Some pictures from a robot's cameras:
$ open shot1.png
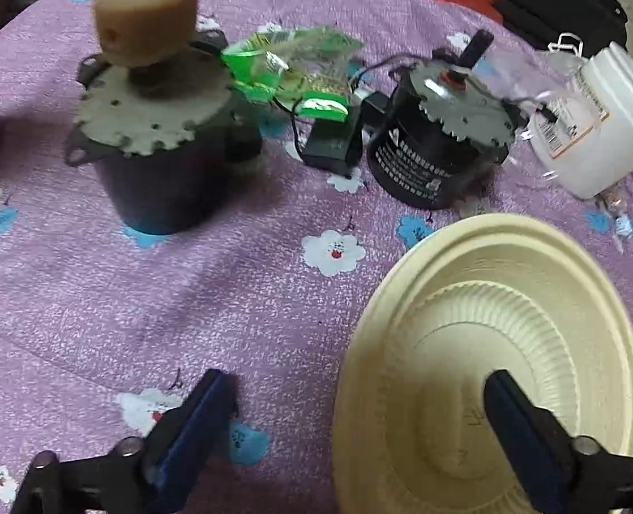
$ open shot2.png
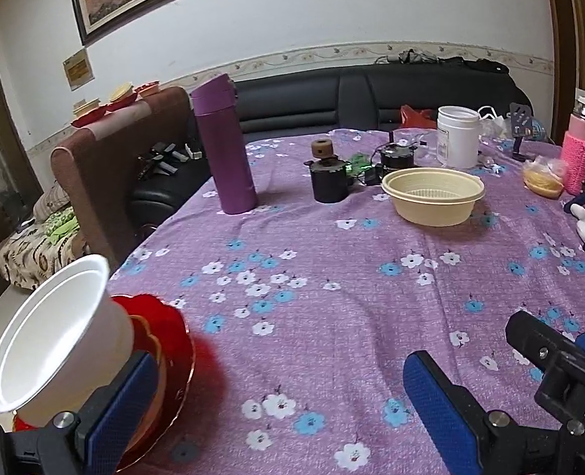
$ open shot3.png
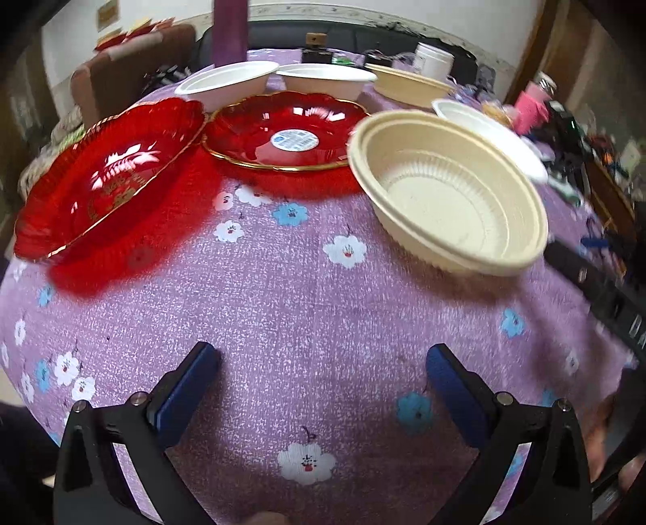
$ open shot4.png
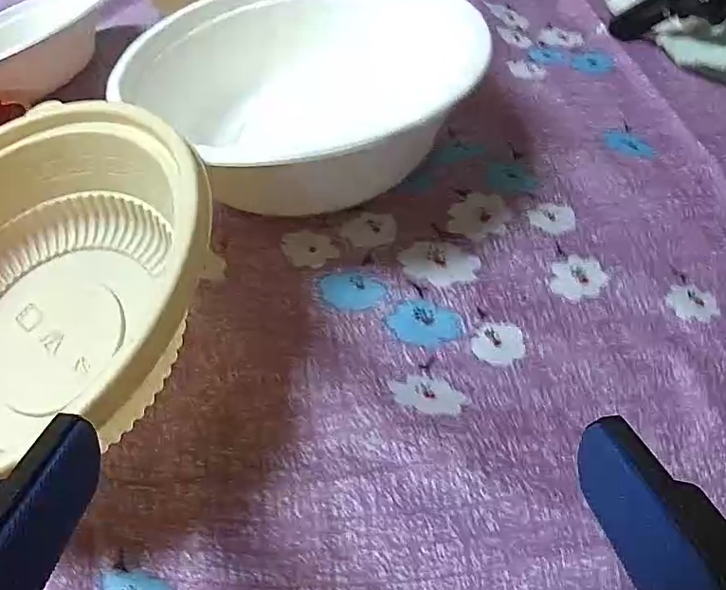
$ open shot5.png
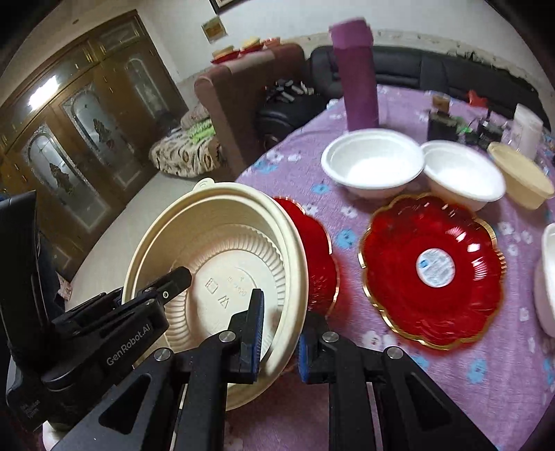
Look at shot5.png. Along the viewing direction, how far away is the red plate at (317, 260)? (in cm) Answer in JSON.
{"result_cm": 16.5}

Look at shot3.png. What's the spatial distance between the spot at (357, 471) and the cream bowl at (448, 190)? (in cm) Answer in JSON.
{"result_cm": 20.2}

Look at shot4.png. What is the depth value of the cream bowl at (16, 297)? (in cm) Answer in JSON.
{"result_cm": 18.9}

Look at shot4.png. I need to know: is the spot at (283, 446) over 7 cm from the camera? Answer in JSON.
{"result": true}

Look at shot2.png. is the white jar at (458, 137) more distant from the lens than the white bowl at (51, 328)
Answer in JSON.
{"result": true}

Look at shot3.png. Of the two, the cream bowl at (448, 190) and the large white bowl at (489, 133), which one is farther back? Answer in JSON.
{"result": "large white bowl"}

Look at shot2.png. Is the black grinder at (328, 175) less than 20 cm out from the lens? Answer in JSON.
{"result": false}

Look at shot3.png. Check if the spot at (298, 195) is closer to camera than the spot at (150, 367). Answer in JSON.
{"result": false}

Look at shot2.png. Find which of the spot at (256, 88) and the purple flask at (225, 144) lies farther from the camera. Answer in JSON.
{"result": "spot at (256, 88)"}

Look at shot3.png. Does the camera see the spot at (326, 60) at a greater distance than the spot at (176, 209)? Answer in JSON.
{"result": true}

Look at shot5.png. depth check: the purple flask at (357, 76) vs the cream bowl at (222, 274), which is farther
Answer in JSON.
{"result": "purple flask"}

